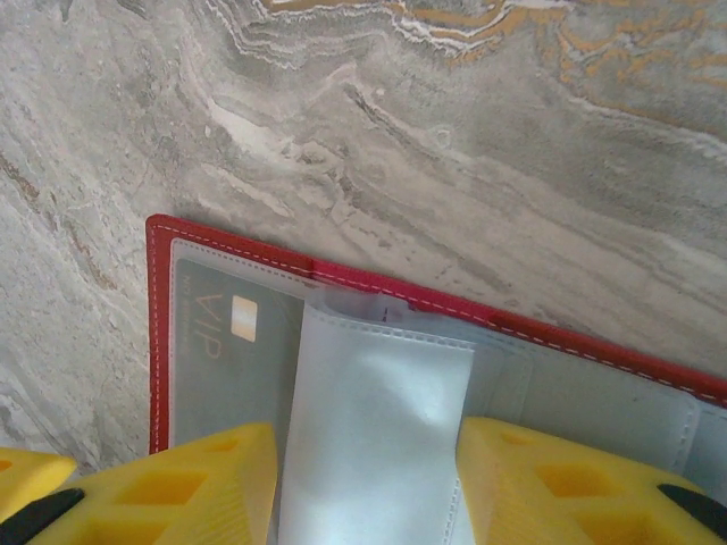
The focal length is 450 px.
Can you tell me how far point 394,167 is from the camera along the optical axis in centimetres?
9.5

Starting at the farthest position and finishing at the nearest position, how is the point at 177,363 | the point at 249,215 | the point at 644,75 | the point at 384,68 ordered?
the point at 177,363 > the point at 249,215 > the point at 384,68 > the point at 644,75

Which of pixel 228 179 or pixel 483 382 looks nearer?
pixel 483 382

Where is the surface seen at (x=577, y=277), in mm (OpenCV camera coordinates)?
(39, 1, 81)

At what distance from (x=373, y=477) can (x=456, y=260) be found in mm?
51

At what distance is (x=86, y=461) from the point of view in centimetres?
19.5

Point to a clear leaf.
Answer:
(374, 408)

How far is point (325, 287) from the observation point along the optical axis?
106 mm

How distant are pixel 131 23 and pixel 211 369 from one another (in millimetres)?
104

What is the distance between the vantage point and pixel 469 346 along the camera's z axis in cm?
8.8

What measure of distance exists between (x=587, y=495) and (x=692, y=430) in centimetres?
2.5

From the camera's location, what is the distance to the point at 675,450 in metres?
0.076

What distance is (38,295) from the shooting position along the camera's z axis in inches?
7.41

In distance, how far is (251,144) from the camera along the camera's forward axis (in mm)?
114

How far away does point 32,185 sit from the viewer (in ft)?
0.567

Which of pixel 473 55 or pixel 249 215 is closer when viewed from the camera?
pixel 473 55

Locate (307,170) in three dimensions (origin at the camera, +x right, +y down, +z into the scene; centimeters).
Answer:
(-1.4, -2.5, 10.7)
